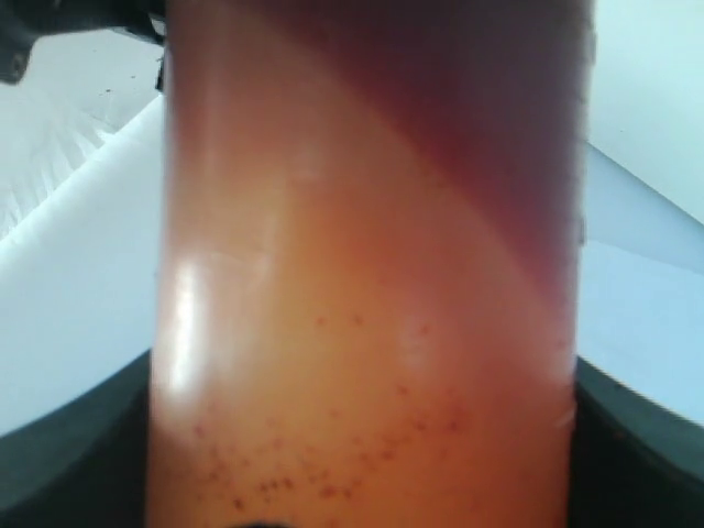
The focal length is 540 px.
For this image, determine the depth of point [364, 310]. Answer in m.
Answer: about 0.070 m
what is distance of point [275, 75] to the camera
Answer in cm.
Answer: about 7.2 cm
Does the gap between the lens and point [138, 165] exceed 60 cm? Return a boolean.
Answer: false
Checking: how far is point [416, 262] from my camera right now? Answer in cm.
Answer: about 7.1 cm
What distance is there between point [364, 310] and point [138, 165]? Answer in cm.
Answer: about 37.3 cm
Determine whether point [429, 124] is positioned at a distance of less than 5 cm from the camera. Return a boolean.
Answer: false
